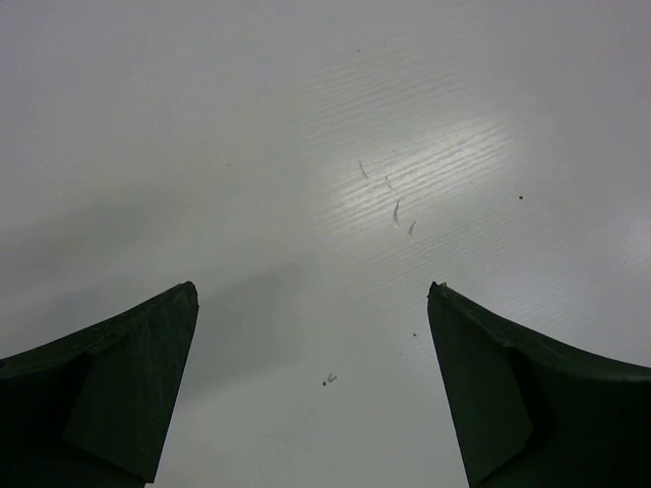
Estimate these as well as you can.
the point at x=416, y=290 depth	11.7 inches
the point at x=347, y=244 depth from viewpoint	11.2 inches
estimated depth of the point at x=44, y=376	2.7 inches
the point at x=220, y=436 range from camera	11.0 inches
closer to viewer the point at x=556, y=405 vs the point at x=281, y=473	the point at x=556, y=405
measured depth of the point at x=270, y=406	11.2 inches
